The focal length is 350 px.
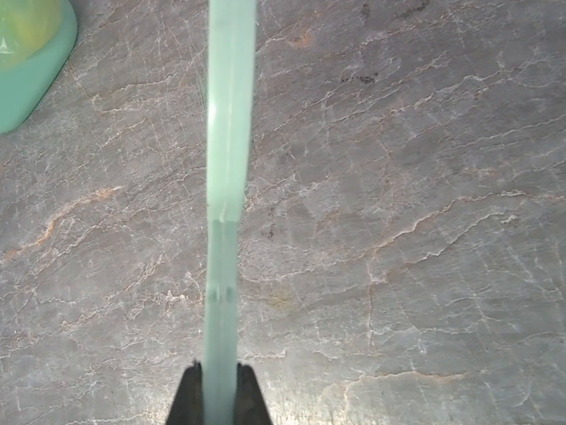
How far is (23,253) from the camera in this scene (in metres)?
0.352

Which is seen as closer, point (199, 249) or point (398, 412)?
point (398, 412)

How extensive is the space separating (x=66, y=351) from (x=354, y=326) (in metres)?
0.280

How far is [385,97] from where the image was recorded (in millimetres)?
298

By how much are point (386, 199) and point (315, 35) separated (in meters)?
0.146

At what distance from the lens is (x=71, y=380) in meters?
0.330

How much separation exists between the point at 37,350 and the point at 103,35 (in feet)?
1.082

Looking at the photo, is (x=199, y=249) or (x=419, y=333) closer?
(x=419, y=333)

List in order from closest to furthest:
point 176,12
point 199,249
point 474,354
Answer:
point 474,354, point 199,249, point 176,12

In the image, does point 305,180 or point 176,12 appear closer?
point 305,180

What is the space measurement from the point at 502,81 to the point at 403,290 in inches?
6.23

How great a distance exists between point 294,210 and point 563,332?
0.603 feet

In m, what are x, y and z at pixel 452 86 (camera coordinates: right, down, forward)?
(0.124, -0.090, 0.290)

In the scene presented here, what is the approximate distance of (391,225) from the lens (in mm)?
290

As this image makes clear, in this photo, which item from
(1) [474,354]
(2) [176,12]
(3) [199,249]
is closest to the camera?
(1) [474,354]

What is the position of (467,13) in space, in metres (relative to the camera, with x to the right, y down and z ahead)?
(0.137, -0.143, 0.292)

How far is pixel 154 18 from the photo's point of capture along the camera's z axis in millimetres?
344

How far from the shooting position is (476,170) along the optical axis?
28.4cm

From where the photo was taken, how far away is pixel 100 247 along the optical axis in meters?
0.335

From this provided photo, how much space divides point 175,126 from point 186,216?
0.278ft

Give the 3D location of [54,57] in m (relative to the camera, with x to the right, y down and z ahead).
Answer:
(-0.250, -0.159, 0.336)

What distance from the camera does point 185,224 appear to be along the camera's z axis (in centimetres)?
32.0

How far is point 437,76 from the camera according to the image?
11.51 inches
